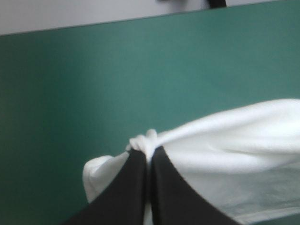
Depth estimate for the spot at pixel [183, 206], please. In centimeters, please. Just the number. 6.9
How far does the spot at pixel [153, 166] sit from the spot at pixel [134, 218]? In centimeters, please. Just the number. 3.5
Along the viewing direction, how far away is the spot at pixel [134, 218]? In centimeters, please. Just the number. 6.2
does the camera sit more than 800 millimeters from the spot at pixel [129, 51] no
